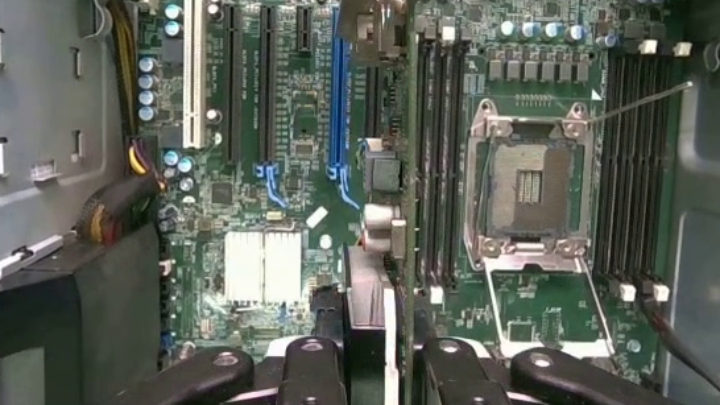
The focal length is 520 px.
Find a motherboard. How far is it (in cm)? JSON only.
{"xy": [278, 132], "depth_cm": 30.1}
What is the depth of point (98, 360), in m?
0.21
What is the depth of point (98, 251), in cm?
21.7
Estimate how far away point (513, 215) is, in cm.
31.0
